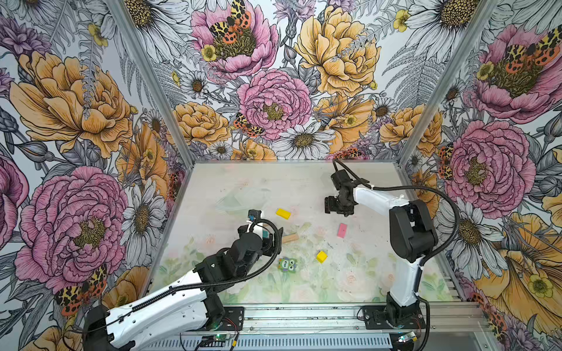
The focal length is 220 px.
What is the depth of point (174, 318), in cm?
57.3
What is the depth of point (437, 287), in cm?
82.4
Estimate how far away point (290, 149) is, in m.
1.210
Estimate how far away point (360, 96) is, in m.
0.986
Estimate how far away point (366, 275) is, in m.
0.852
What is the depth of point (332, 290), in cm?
82.2
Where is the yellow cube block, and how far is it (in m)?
(322, 256), 0.876 m
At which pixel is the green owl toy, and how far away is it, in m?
(285, 264), 0.860 m
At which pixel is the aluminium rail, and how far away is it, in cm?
(258, 318), 76.9 cm
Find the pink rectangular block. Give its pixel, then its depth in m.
(341, 231), 0.964 m
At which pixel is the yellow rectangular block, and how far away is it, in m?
(284, 214), 1.021 m
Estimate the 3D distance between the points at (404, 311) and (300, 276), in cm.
35.5
